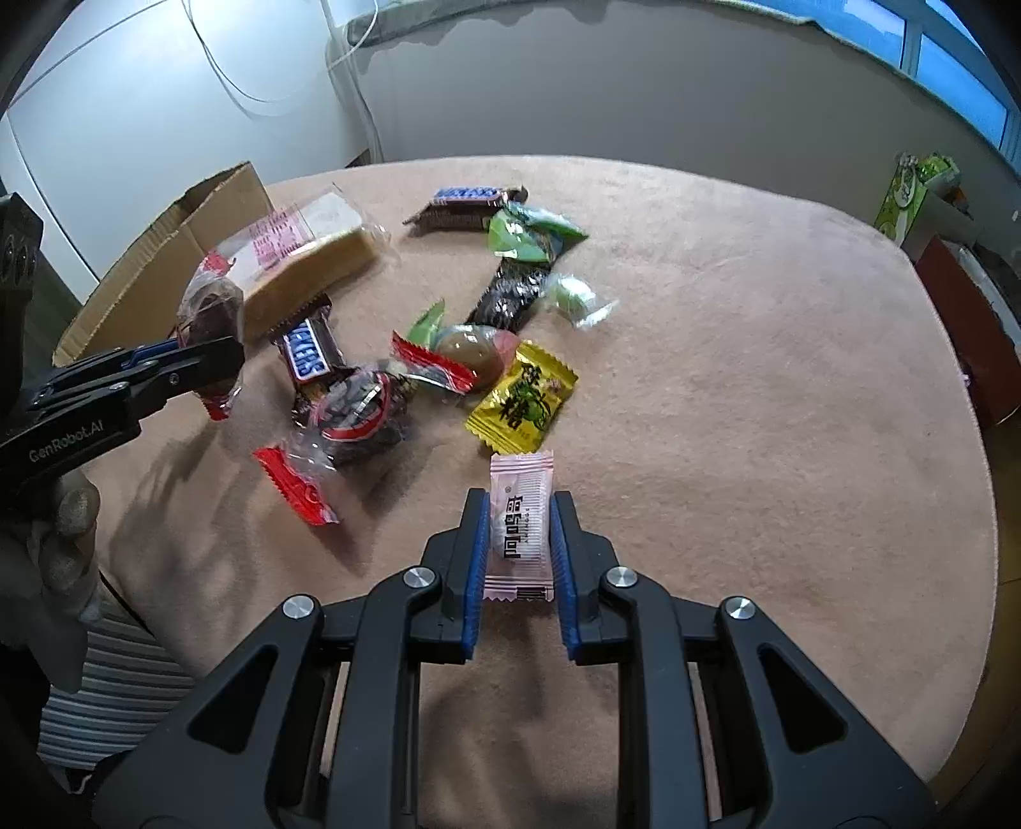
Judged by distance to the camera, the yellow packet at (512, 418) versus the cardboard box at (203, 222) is closer.
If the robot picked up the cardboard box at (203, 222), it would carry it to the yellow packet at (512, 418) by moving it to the right in the frame.
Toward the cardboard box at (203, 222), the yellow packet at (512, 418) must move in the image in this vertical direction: up.
